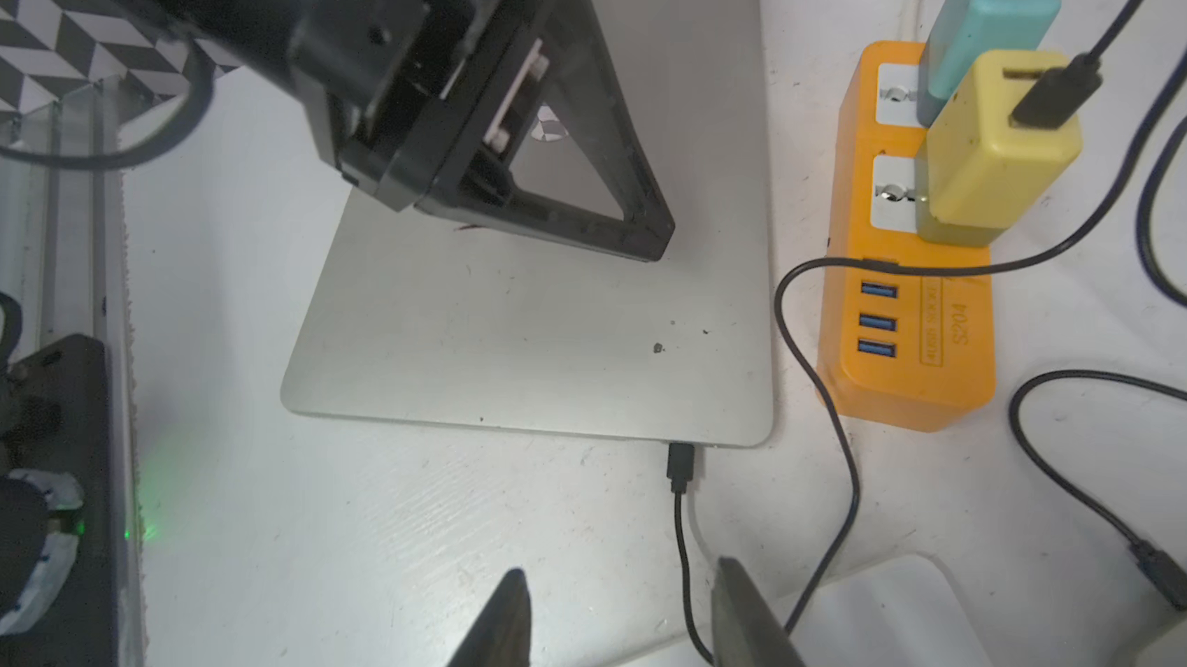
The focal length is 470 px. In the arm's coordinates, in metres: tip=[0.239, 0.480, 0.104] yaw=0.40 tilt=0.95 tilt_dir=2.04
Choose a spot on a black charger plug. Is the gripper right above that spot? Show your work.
Black charger plug: at (682, 464)
Going straight down, the gripper lands at: (600, 583)
Offset right in the picture ≈ 0.033 m
Offset up in the picture ≈ 0.038 m
Picture right, in the arm's axes = (cos(yaw), sin(yaw)) = (cos(0.40), sin(0.40)) = (0.921, 0.389)
Picture up, in the arm's axes = (-sin(yaw), cos(yaw)) = (-0.389, 0.921)
Move = offset right * picture right + offset up * picture up = 0.033 * (0.921, 0.389) + 0.038 * (-0.389, 0.921) = (0.016, 0.048) m
Goal = tip + move = (0.239, 0.480) + (0.016, 0.048) = (0.255, 0.528) m
Length of the move = sqrt(0.016^2 + 0.048^2) = 0.051 m
Lined up (within 0.02 m)? 0.051 >= 0.02, so no
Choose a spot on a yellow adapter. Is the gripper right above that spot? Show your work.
Yellow adapter: at (997, 155)
Going straight down, the gripper lands at: (600, 583)
Offset right in the picture ≈ 0.122 m
Offset up in the picture ≈ 0.105 m
Picture right, in the arm's axes = (cos(yaw), sin(yaw)) = (cos(0.40), sin(0.40)) = (0.921, 0.389)
Picture up, in the arm's axes = (-sin(yaw), cos(yaw)) = (-0.389, 0.921)
Move = offset right * picture right + offset up * picture up = 0.122 * (0.921, 0.389) + 0.105 * (-0.389, 0.921) = (0.072, 0.144) m
Goal = tip + move = (0.239, 0.480) + (0.072, 0.144) = (0.311, 0.624) m
Length of the move = sqrt(0.072^2 + 0.144^2) = 0.161 m
Lined up (within 0.02 m)? 0.161 >= 0.02, so no
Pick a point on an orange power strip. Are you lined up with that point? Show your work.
Orange power strip: at (919, 388)
Going straight down, the gripper lands at: (600, 583)
Offset right in the picture ≈ 0.109 m
Offset up in the picture ≈ 0.054 m
Picture right, in the arm's axes = (cos(yaw), sin(yaw)) = (cos(0.40), sin(0.40)) = (0.921, 0.389)
Picture up, in the arm's axes = (-sin(yaw), cos(yaw)) = (-0.389, 0.921)
Move = offset right * picture right + offset up * picture up = 0.109 * (0.921, 0.389) + 0.054 * (-0.389, 0.921) = (0.079, 0.092) m
Goal = tip + move = (0.239, 0.480) + (0.079, 0.092) = (0.318, 0.572) m
Length of the move = sqrt(0.079^2 + 0.092^2) = 0.121 m
Lined up (within 0.02 m)? 0.121 >= 0.02, so no
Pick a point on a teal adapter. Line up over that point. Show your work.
Teal adapter: at (991, 10)
Going straight down, the gripper lands at: (600, 583)
Offset right in the picture ≈ 0.135 m
Offset up in the picture ≈ 0.155 m
Picture right, in the arm's axes = (cos(yaw), sin(yaw)) = (cos(0.40), sin(0.40)) = (0.921, 0.389)
Picture up, in the arm's axes = (-sin(yaw), cos(yaw)) = (-0.389, 0.921)
Move = offset right * picture right + offset up * picture up = 0.135 * (0.921, 0.389) + 0.155 * (-0.389, 0.921) = (0.064, 0.195) m
Goal = tip + move = (0.239, 0.480) + (0.064, 0.195) = (0.303, 0.675) m
Length of the move = sqrt(0.064^2 + 0.195^2) = 0.205 m
Already lined up (within 0.02 m)? 0.205 >= 0.02, so no
